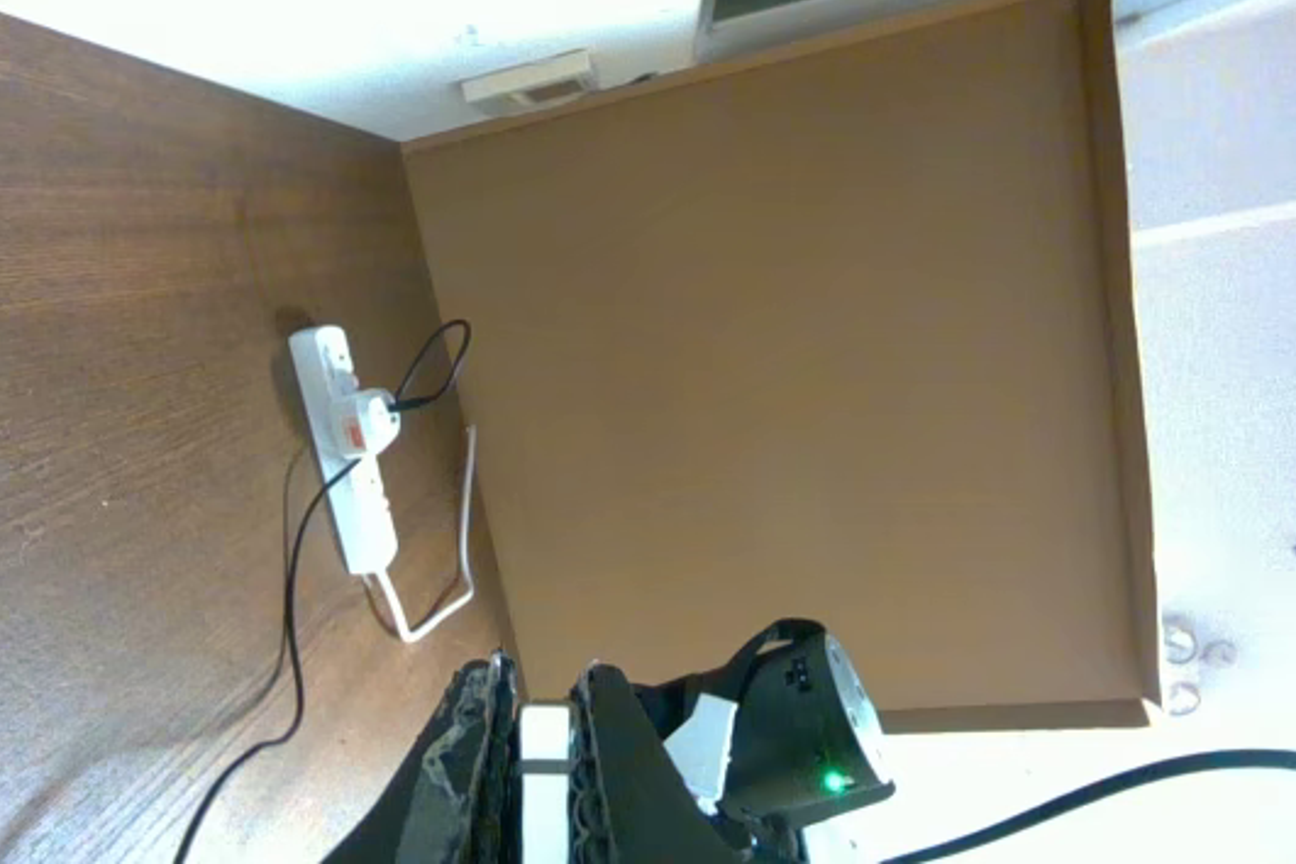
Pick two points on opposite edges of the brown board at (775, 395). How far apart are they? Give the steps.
Real size: about 74.6 cm
Opposite edges: (480, 431), (1107, 355)
Size in pixels = sqrt((1107 - 480)^2 + (431 - 355)^2) = 632 px
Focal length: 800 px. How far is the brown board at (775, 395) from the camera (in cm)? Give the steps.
Distance = focal length * real size / size in pixels = 800 * 74.6 / 632 = 94.4 cm
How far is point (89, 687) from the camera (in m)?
0.376
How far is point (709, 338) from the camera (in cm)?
96.4
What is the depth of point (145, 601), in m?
0.423
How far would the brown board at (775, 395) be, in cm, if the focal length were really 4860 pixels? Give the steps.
Distance = focal length * real size / size in pixels = 4860 * 74.6 / 632 = 573.7 cm
